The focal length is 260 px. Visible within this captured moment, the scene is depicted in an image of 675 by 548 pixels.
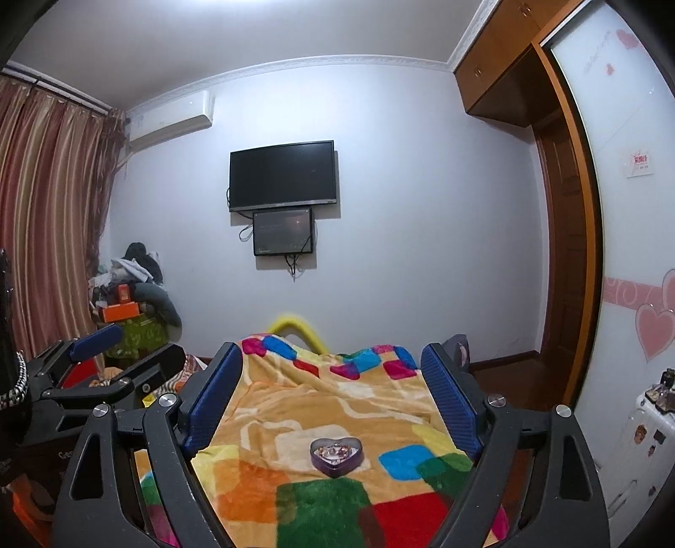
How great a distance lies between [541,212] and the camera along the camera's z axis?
158.5 cm

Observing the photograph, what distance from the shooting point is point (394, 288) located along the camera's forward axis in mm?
1710

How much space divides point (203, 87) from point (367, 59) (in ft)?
4.590

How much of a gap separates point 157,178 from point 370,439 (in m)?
2.276

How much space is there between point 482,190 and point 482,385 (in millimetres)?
1426

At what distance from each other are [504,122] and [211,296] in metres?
2.749

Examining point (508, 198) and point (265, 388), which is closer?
point (265, 388)

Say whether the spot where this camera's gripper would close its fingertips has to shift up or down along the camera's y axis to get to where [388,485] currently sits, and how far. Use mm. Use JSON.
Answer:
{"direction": "down", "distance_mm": 309}

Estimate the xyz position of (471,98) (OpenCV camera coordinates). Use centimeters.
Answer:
(107.7, -135.8, 138.6)

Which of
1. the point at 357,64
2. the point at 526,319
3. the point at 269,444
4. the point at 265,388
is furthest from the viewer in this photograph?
the point at 526,319

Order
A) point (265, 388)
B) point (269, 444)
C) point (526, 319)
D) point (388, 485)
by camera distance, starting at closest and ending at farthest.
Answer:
point (388, 485), point (269, 444), point (265, 388), point (526, 319)

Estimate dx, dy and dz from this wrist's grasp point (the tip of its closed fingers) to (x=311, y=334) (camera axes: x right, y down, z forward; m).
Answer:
(-0.113, 0.334, 1.599)

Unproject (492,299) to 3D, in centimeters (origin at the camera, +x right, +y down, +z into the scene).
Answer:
(123.3, 15.2, 168.7)

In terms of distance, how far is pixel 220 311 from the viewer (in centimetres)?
178.2

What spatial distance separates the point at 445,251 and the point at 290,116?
1.471 metres

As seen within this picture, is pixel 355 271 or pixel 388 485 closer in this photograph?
pixel 388 485

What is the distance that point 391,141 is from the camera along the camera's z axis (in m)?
1.608

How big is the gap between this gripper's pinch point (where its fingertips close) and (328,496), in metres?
0.369

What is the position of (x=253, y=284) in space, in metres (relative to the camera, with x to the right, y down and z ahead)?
(-0.516, 0.040, 1.751)

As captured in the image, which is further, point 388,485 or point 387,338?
point 387,338

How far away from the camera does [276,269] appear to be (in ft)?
5.687

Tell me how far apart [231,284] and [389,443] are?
61.82 inches

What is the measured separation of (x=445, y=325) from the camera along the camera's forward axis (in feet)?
5.647

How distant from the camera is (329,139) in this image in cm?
163.0

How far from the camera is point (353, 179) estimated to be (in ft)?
5.413

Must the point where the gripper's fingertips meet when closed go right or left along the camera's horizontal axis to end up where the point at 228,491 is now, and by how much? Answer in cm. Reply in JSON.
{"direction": "left", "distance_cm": 15.8}

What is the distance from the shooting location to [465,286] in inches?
66.37
